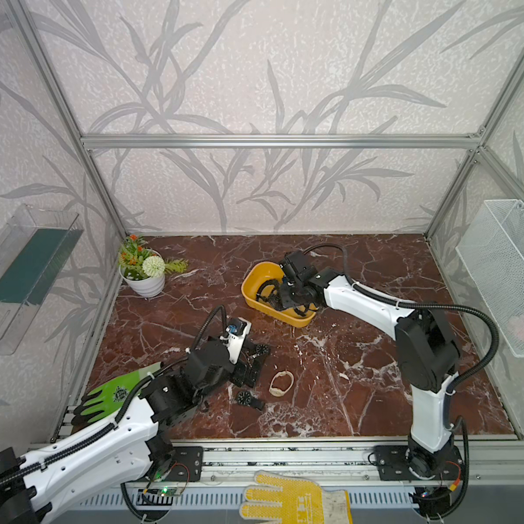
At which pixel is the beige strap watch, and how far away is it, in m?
(277, 392), 0.839 m
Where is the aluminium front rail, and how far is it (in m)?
(169, 463), 0.663 m
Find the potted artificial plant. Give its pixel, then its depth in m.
(143, 270), 0.940 m
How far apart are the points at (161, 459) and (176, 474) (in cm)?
12.2
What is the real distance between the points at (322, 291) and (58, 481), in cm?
52.0
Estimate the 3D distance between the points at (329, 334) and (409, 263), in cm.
42.4
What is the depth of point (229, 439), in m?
0.793
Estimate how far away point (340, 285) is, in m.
0.653
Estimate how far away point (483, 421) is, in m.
0.816
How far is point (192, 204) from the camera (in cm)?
116.9
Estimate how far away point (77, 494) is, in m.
0.505
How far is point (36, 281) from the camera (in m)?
0.632
